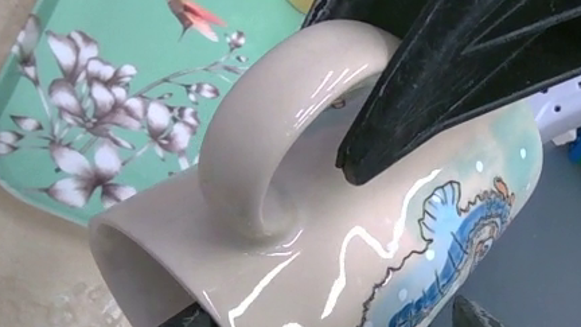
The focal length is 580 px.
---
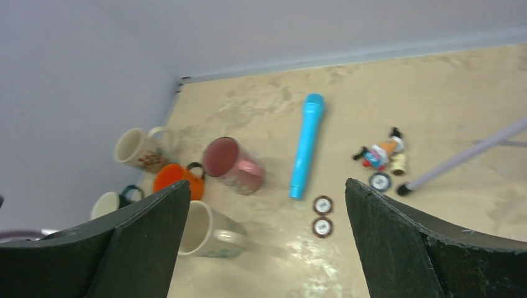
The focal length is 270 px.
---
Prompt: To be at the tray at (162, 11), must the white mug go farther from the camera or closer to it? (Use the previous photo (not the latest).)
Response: farther

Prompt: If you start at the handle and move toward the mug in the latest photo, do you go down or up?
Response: up

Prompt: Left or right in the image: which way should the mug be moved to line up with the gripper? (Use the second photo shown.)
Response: right

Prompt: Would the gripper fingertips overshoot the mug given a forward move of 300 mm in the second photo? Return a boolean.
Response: true

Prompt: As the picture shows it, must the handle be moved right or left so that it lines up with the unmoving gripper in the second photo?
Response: right

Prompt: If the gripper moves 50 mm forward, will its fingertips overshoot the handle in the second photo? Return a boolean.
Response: false

